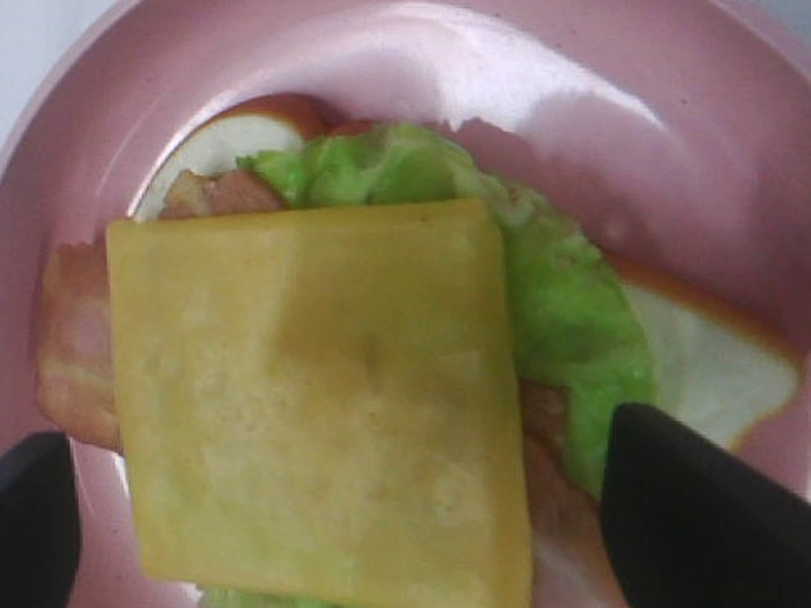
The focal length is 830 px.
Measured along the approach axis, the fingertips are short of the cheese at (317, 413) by 0.040 metres.
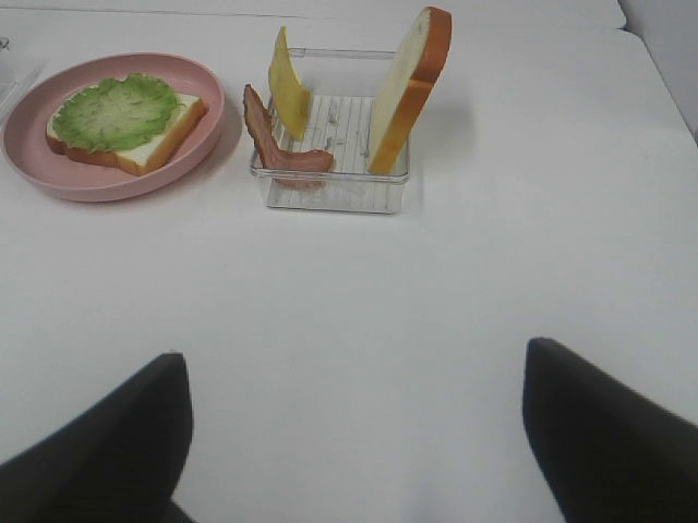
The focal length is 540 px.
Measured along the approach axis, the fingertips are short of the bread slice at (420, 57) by 0.343 metres.
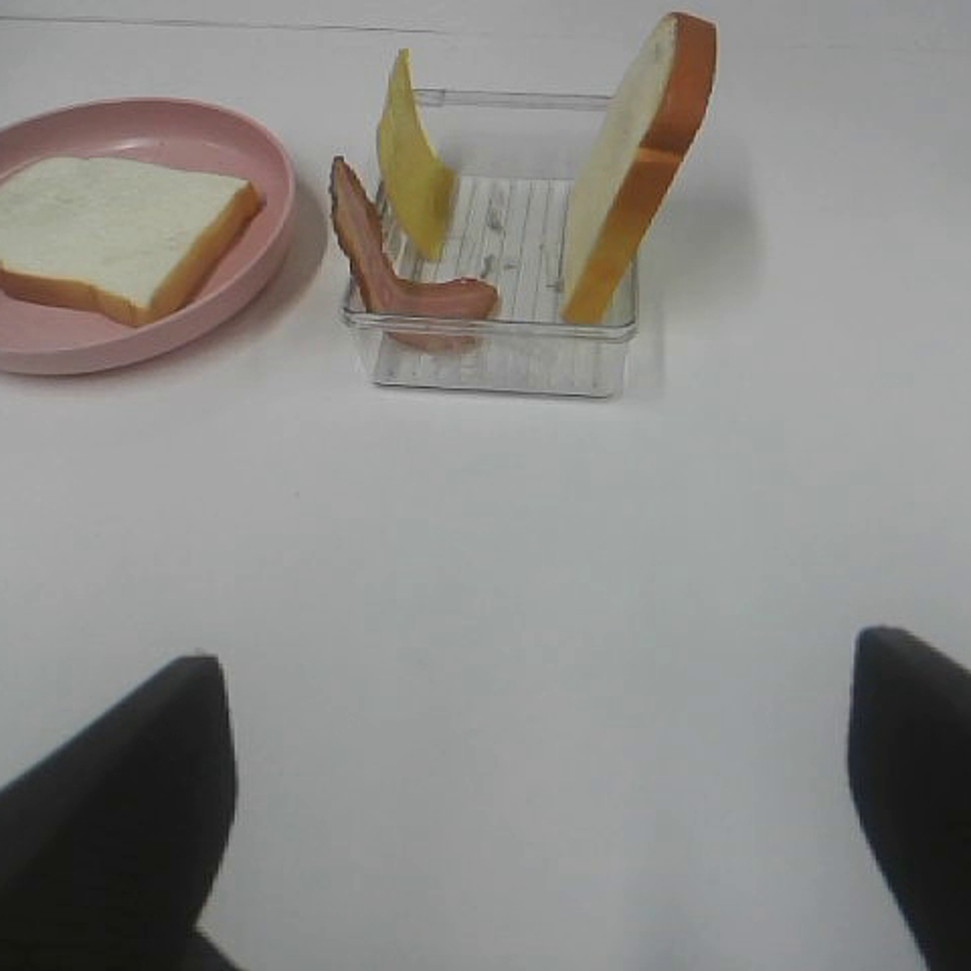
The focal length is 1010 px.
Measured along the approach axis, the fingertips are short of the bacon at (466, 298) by 0.392 metres.
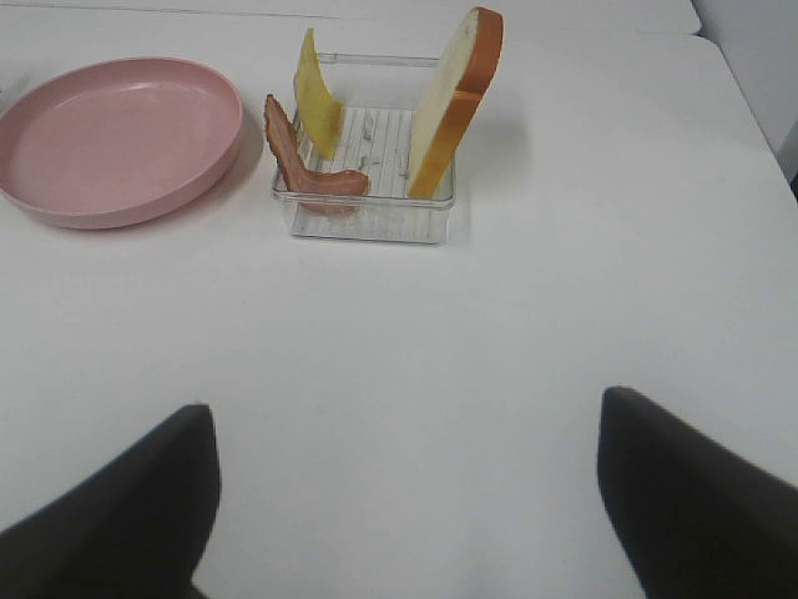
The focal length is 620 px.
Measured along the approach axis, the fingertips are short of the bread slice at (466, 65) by 0.343 metres.
